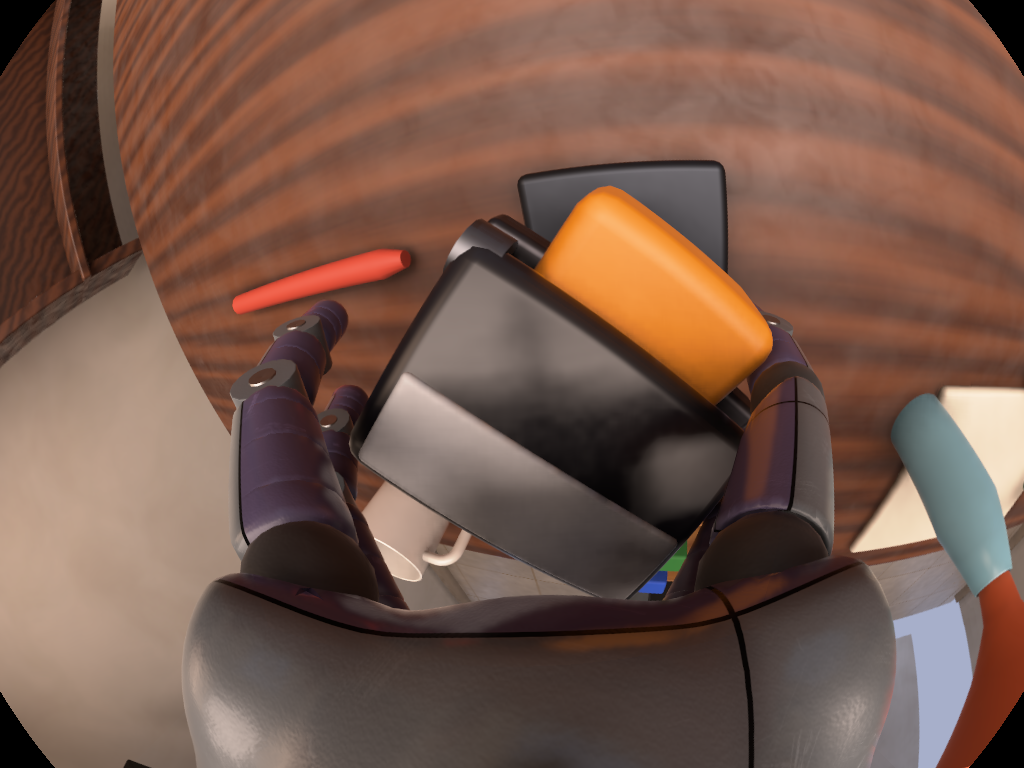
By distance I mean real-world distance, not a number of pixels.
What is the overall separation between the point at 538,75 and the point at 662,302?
158 mm

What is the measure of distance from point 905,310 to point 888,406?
3.14 inches

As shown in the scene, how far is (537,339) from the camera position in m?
0.088

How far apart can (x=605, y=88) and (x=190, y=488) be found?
1455 mm

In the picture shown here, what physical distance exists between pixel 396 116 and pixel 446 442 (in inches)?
8.25

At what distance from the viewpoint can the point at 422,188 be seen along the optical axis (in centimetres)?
20.1

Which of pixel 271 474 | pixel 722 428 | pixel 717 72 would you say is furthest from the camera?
pixel 717 72

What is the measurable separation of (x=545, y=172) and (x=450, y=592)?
9.823 ft

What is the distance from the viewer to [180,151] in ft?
0.740

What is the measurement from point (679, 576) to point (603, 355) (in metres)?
0.065

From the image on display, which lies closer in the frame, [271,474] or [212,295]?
[271,474]

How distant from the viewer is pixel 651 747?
0.015m

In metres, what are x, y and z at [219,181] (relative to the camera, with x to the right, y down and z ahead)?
(-0.296, -0.205, 0.237)

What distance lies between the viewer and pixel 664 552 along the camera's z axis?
9.5 centimetres

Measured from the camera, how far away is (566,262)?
8.7 centimetres

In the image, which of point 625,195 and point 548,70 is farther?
point 548,70

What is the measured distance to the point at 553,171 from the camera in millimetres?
161

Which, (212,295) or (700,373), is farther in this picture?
(212,295)

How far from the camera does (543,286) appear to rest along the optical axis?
0.288 feet

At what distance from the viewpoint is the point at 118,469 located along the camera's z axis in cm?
59.9

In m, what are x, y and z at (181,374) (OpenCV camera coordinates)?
(-1.106, -0.032, 0.846)

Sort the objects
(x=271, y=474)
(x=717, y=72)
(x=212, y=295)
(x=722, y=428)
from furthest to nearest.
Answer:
(x=212, y=295) → (x=717, y=72) → (x=722, y=428) → (x=271, y=474)

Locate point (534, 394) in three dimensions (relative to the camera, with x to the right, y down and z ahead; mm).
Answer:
(6, 3, 90)
